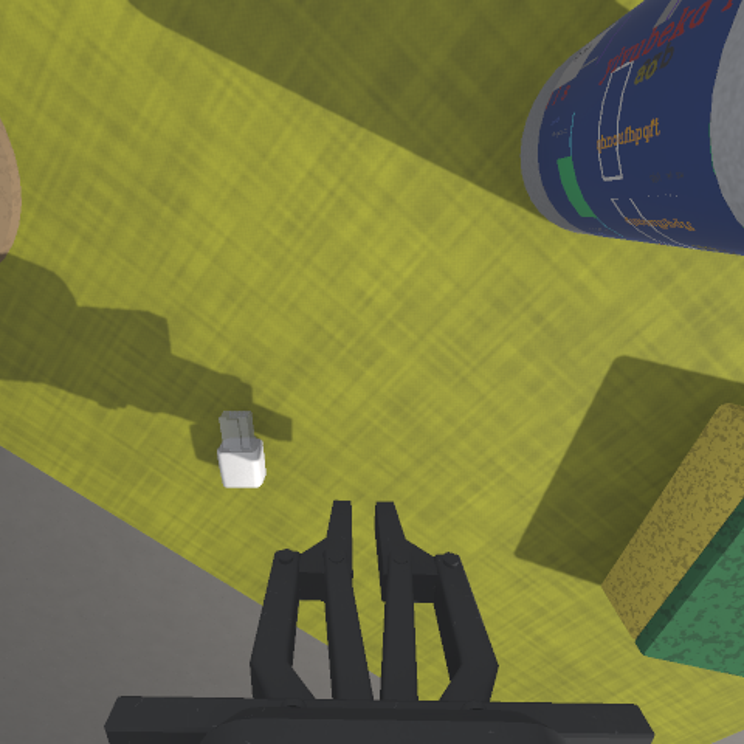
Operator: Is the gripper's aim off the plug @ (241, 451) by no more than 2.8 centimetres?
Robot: No
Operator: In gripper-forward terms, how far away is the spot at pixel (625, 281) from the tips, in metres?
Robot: Roughly 0.025 metres
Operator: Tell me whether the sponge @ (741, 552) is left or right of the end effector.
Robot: Right
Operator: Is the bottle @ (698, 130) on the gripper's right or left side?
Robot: Right
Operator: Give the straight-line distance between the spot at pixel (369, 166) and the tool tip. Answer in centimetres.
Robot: Roughly 12.2 centimetres
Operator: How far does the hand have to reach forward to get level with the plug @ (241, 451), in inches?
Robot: Roughly 0.9 inches
